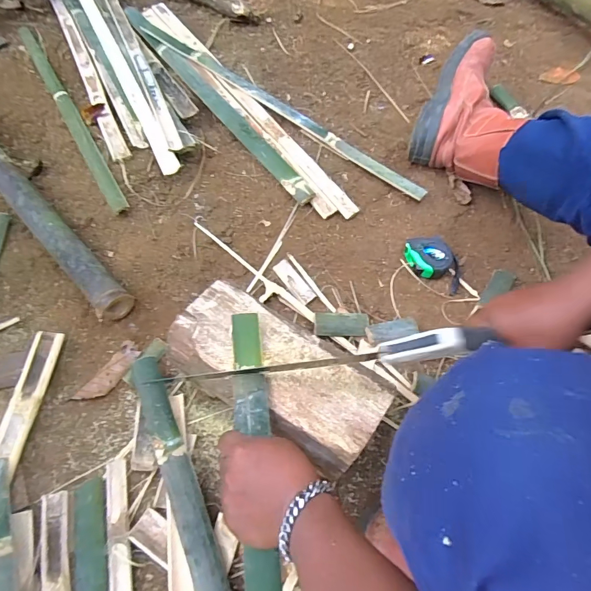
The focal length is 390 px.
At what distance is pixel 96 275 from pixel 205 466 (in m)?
0.324

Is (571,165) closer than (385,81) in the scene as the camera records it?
Yes

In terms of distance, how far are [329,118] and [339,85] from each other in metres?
0.110

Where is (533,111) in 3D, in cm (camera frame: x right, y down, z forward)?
(51.9, -40.1, 86.0)

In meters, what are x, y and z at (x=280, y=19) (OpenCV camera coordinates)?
(-0.039, -0.724, 1.031)

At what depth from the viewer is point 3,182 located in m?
0.696

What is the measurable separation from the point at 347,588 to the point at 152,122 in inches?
31.65

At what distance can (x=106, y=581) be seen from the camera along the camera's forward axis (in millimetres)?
467

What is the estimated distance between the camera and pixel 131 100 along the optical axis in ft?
2.752

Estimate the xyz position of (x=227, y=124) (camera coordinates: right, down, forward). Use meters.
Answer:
(-0.142, -0.353, 0.815)

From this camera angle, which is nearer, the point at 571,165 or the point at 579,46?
the point at 571,165

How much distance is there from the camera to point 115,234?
688 millimetres

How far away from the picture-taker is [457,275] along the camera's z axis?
2.194 feet

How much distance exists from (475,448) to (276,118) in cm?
78.8

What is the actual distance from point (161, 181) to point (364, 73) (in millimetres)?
517

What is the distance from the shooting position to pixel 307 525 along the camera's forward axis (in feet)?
1.105

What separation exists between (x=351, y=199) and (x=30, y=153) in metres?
0.687

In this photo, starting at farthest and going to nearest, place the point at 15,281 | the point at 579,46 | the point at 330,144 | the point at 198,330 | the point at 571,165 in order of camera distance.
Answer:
1. the point at 579,46
2. the point at 330,144
3. the point at 15,281
4. the point at 571,165
5. the point at 198,330

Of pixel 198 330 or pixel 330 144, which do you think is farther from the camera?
pixel 330 144

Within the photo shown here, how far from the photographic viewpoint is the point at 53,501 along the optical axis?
486 mm

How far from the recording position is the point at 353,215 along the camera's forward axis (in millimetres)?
710

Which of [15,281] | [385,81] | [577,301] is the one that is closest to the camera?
[577,301]

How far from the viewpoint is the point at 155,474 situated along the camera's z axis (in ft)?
1.730
